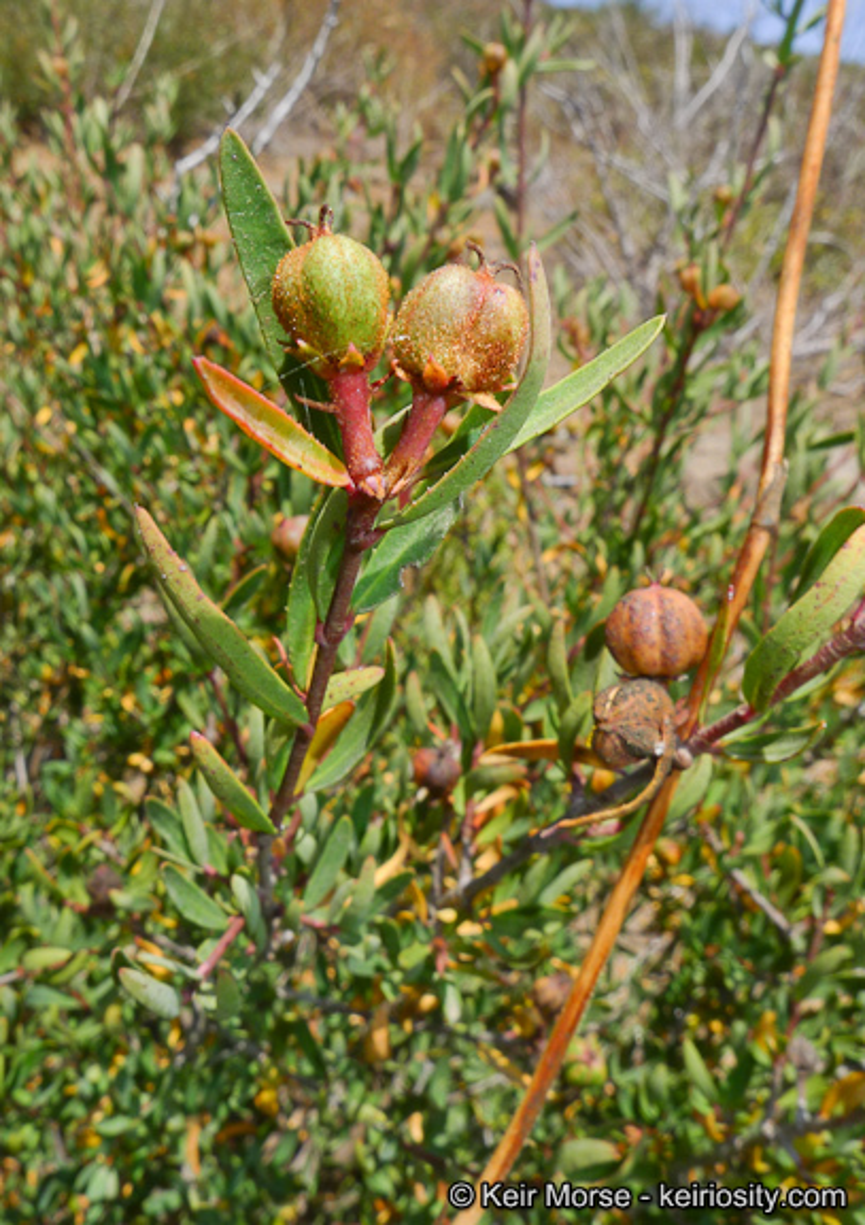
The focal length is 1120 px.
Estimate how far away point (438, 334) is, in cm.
7.5
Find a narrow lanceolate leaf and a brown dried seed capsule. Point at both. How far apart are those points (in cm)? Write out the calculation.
Narrow lanceolate leaf: at (262, 269), depth ≈ 8.2 cm
Brown dried seed capsule: at (657, 632), depth ≈ 10.6 cm
Offset across the image ≈ 4.3 cm
Depth offset = 10.6 - 8.2 = 2.4 cm
Distance = √(offset across the image² + depth offset²) = √(4.3² + 2.4²) = 4.9 cm
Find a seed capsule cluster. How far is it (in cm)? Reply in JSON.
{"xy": [423, 337], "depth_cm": 7.6}
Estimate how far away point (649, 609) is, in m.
0.11
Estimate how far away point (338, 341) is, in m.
0.07
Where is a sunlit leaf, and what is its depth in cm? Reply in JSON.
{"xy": [217, 630], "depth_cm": 8.6}
